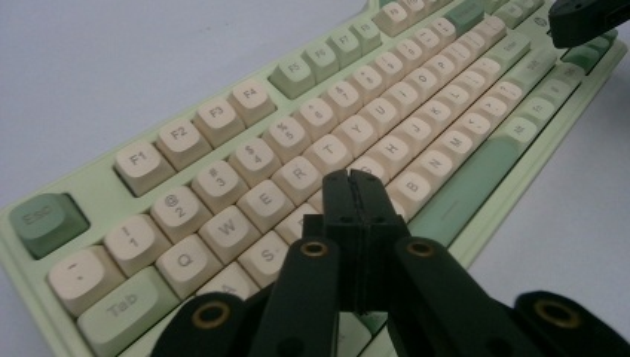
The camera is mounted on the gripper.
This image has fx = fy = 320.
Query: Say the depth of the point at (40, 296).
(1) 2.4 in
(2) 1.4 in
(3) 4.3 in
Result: (3)
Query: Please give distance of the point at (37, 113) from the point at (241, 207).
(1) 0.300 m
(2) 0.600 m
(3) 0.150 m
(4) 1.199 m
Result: (3)
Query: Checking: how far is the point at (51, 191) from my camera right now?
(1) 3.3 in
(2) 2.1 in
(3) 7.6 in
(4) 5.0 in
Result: (4)
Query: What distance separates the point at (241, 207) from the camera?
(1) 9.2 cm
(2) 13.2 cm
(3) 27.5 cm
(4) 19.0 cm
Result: (2)
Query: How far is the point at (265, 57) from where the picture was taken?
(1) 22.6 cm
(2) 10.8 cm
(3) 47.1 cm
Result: (1)
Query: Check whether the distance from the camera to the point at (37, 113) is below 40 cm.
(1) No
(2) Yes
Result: (2)
